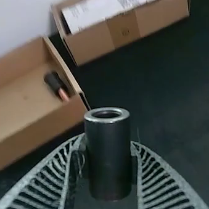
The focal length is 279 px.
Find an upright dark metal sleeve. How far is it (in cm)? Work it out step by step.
Pixel: (106, 161)
Edge pixels: (87, 154), (130, 152)
Size in pixels = √((130 - 87)² + (154 - 152)²) = 43 px
Real size ≈ 1.9 cm
Depth = focal length · real size / size in pixels = 279 · 1.9 / 43 = 12.3 cm
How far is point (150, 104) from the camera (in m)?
0.332
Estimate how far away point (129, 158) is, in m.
0.124
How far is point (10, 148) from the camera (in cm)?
31.7
